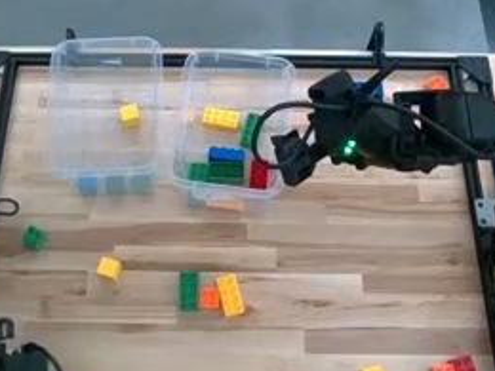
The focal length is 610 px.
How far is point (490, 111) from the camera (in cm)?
63.4
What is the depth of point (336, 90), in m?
0.727
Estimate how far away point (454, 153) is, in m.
0.625
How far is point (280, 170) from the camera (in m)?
0.743
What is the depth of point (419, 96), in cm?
66.2
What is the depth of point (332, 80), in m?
0.727
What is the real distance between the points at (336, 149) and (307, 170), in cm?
4.3
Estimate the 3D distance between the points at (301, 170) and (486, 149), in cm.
20.9
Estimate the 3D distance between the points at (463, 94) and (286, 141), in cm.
20.6
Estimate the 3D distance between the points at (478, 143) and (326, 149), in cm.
19.2
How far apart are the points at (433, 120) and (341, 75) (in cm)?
13.8
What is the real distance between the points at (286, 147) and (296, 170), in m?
0.031
